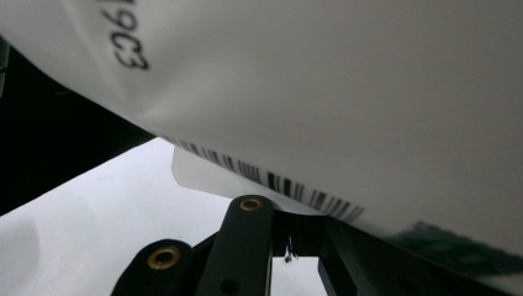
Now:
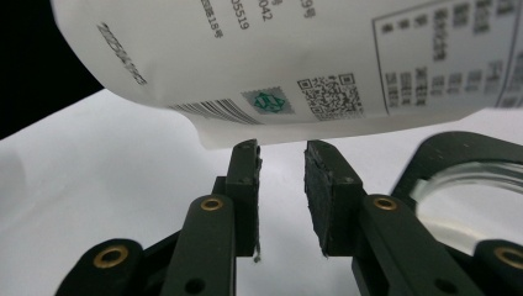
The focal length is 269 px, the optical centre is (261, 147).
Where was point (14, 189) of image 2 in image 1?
[27, 268]
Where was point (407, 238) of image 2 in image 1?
on the gripper
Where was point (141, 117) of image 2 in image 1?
[166, 182]
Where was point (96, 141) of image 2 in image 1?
[119, 209]
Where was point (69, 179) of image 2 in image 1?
[90, 256]
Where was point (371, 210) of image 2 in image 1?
on the gripper
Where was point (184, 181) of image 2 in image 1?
hidden
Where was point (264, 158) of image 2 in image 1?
hidden
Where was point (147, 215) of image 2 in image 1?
out of view
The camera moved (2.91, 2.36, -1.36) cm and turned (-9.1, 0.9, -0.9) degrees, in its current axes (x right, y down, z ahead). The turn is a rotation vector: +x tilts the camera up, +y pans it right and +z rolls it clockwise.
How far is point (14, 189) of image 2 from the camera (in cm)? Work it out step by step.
Same point in image 1: (27, 268)
Lens distortion: small
Without the rotation = (27, 268) rotated by (9.1, -0.9, 0.9) degrees = (31, 217)
Parallax in y = 217 − 189 = 28 px
Pixels from centre = 217 − 147 = 70 px
Depth = (focal length × move down − pixels from centre × move ahead) / parallax = (269 × 2.36 − 70 × (-1.36)) / 28 = (634.84 − (-95.2)) / 28 = 730.04 / 28 = 26.1 cm
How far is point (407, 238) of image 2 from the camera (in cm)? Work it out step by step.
Same point in image 1: it moves with the camera, so can't triangulate
Estimated depth ≈ 5.8 cm
